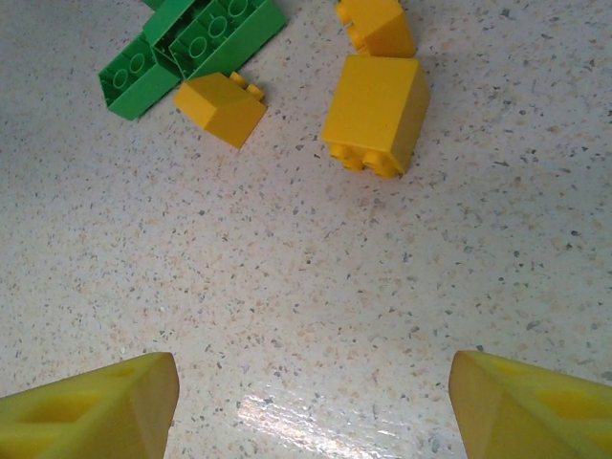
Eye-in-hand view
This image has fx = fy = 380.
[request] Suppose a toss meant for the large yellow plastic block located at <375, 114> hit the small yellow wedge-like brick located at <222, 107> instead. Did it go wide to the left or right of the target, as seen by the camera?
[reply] left
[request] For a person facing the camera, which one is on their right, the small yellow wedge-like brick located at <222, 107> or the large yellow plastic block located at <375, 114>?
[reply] the small yellow wedge-like brick
